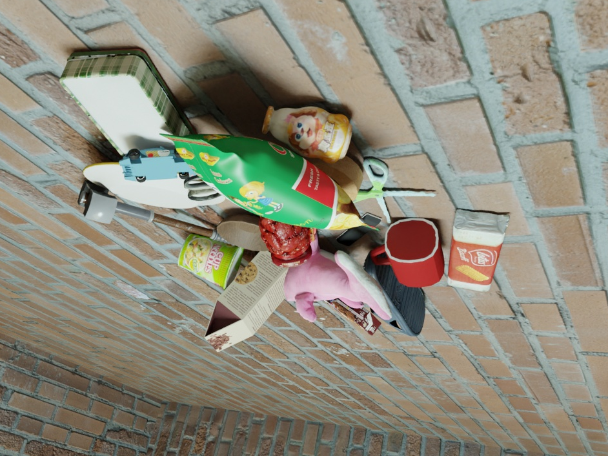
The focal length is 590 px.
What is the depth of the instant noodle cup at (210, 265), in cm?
117.7
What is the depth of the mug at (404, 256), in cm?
96.6
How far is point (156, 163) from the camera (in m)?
0.818
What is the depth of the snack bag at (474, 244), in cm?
96.4
